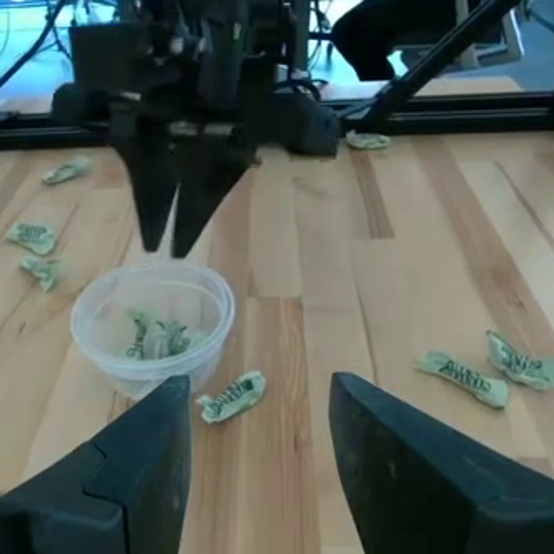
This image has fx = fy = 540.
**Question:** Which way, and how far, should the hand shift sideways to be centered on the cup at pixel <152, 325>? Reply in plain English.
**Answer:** The left/right gap between the gripper fingers and the cup at pixel <152, 325> measures 2.3 inches left.

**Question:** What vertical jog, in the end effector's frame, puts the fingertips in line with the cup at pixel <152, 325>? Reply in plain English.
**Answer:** For the arm to point straight at the cup at pixel <152, 325>, its up/down shift in the tool frame is 3.6 inches down.

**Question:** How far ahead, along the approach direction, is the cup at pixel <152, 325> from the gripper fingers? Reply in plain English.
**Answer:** The forward offset of the cup at pixel <152, 325> from the gripper's fingertips along the gripper's pointing direction is 10.6 inches.

